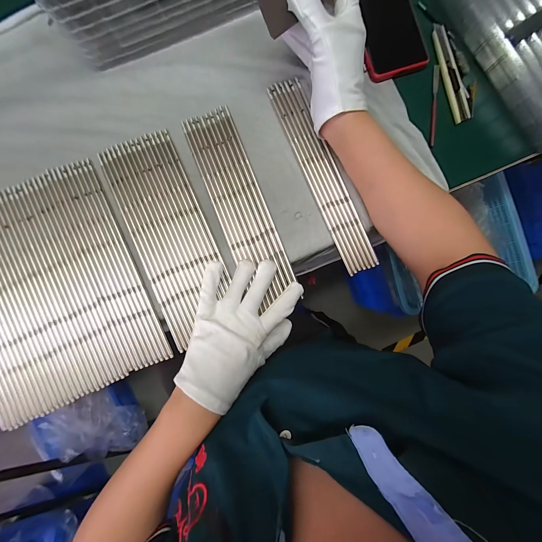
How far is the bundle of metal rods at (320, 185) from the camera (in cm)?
30.5
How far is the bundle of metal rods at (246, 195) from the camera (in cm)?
30.0
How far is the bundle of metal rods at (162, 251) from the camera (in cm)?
29.6
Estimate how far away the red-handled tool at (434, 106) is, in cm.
31.7
